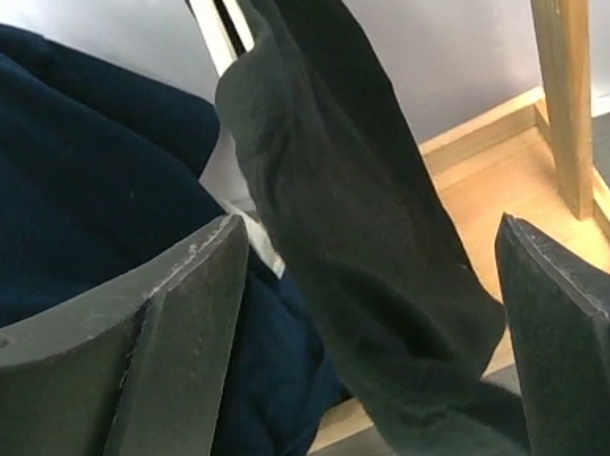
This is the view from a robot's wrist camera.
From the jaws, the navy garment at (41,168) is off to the left as seen in the photo.
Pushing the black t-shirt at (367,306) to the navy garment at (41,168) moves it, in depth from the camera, farther
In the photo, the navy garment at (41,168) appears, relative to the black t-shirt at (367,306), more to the left.
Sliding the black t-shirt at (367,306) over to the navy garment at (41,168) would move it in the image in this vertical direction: up.
